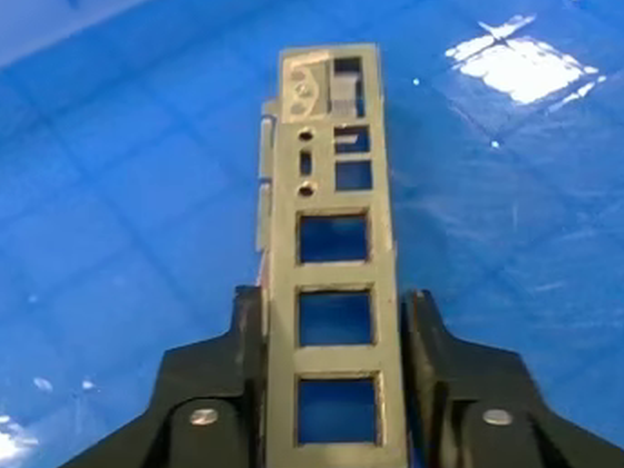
Has the point at (x=487, y=233) got more than 40 centimetres of space between it and the camera? Answer in JSON.
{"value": false}
I'd like the distance from the camera to the point at (x=8, y=320). Measure in cm. Answer in JSON.
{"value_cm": 21.1}
Camera-to-point at (x=180, y=298) range? Measure in cm. Answer in JSON.
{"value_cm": 21.1}
How far away does the point at (x=341, y=102) sit from the point where this was shot? Measure in cm. Answer in JSON.
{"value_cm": 21.6}
please estimate depth for the point at (x=149, y=138)
Measure in cm. Answer in JSON.
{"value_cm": 25.2}
distance camera the point at (x=570, y=28)
Measure in cm. Answer in JSON.
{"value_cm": 26.8}
What's the depth to the point at (x=42, y=156)? Measure in cm. Answer in JSON.
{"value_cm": 25.1}
